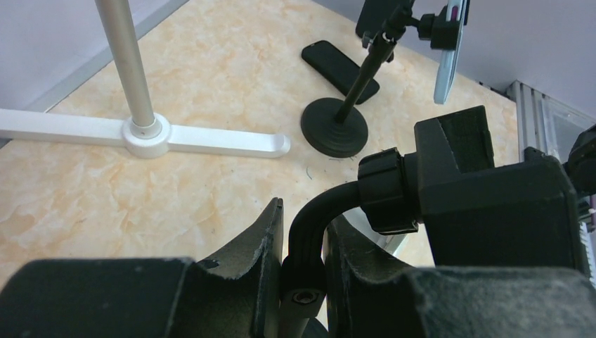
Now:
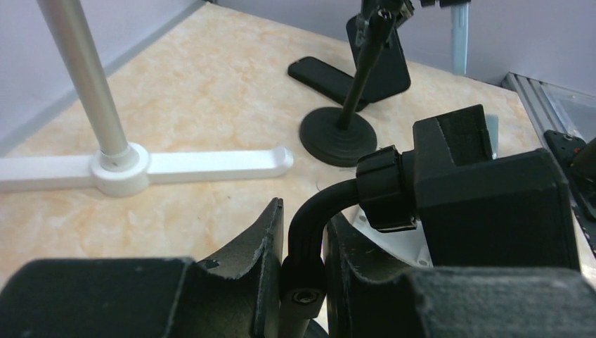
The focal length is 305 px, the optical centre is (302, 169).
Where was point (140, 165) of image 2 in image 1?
[163, 135]
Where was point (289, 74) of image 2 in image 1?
[302, 57]
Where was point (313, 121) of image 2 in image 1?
[314, 111]
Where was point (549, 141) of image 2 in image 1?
[527, 157]
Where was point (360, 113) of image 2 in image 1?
[358, 106]
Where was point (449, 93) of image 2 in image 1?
[449, 95]
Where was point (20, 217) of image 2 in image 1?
[67, 164]
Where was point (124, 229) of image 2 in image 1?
[146, 187]
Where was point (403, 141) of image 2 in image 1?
[393, 139]
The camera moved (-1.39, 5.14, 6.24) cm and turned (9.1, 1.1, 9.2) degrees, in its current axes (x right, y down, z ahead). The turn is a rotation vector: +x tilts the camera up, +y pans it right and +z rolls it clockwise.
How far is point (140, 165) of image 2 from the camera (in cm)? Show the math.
Same point in image 1: (163, 135)
Lens distortion: small
Corrected for the turn = (163, 135) rotated by (-9.1, -1.1, -9.2) degrees = (156, 207)
Parallax in y = 207 - 165 = 42 px
Pixels from centre = 207 - 169 = 38 px
Depth = (focal length · move down - pixels from centre · move ahead) / parallax = (305 · 5.14 - 38 · 6.24) / 42 = (1567.7 - 237.12) / 42 = 1330.58 / 42 = 31.7 cm
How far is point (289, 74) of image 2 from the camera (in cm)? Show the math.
Same point in image 1: (302, 57)
Lens distortion: small
Corrected for the turn = (302, 57) rotated by (-9.1, -1.1, -9.2) degrees = (283, 111)
Parallax in y = 111 - 74 = 37 px
Pixels from centre = 111 - 169 = -58 px
Depth = (focal length · move down - pixels from centre · move ahead) / parallax = (305 · 5.14 - (-58) · 6.24) / 37 = (1567.7 - (-361.92)) / 37 = 1929.62 / 37 = 52.2 cm
